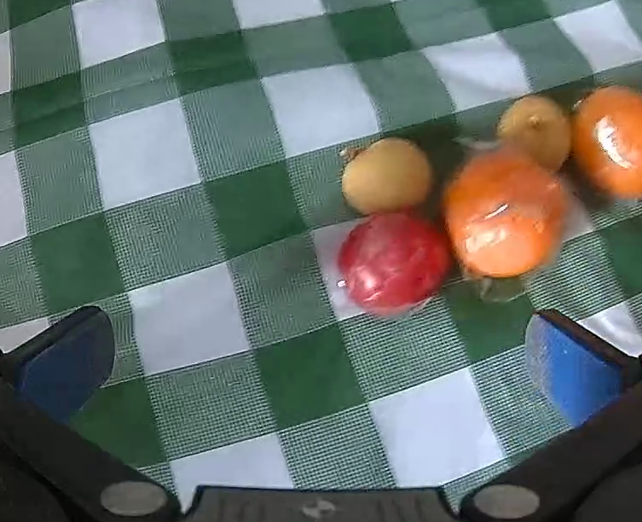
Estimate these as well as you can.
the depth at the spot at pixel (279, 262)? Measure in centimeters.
19.4 centimeters
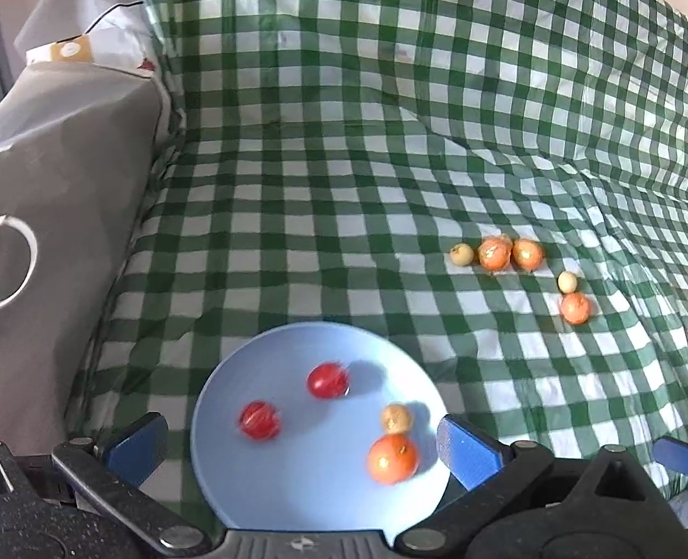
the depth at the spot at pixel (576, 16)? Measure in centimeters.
52.8 centimeters
